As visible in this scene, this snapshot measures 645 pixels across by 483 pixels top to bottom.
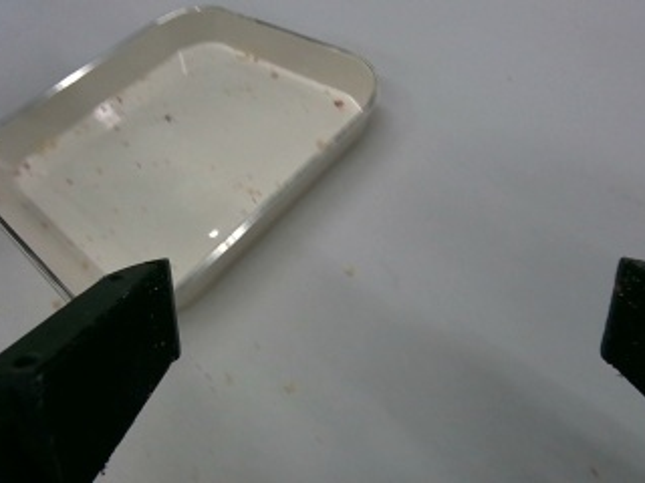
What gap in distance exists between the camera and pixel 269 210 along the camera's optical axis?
159mm

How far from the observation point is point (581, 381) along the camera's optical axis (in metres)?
0.121

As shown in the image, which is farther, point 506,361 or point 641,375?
point 506,361

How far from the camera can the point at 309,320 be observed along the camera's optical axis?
0.149 metres

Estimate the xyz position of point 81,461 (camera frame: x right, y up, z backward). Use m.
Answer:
(-0.033, -0.031, -0.062)

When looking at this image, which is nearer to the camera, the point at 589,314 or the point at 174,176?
the point at 589,314

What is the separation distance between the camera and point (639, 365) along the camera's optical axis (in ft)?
0.245

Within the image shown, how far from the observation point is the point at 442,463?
0.117 metres

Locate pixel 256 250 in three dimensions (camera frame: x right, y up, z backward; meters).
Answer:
(-0.025, -0.003, -0.169)

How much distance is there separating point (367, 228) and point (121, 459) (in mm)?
110

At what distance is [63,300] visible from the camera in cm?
17.4

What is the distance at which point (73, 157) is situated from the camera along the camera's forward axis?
0.718 feet

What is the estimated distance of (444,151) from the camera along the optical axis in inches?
7.06

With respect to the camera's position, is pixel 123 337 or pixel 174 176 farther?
pixel 174 176

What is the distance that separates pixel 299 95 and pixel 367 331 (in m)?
0.125

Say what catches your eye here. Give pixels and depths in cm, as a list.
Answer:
- tray [13, 141]: 22.0 cm

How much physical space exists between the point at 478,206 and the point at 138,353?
128mm

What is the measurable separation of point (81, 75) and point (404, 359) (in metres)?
0.216
